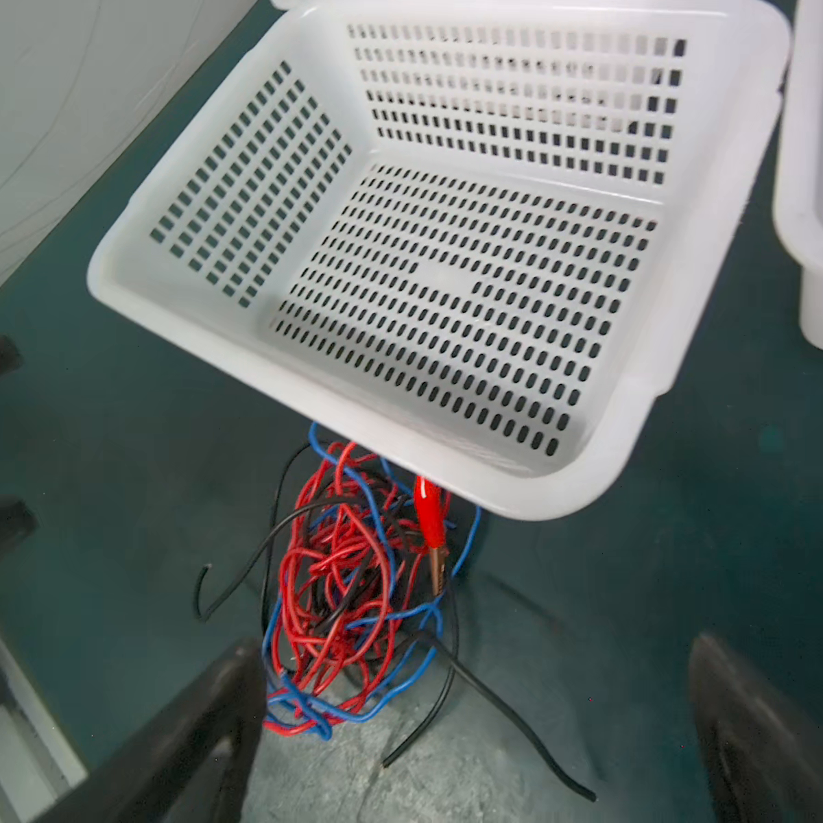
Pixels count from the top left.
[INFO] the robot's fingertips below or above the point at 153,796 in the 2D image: above
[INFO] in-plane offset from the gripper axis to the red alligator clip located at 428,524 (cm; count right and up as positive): -2.2, -7.6
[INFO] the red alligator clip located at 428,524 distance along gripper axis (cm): 12.6
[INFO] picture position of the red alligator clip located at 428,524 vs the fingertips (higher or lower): higher
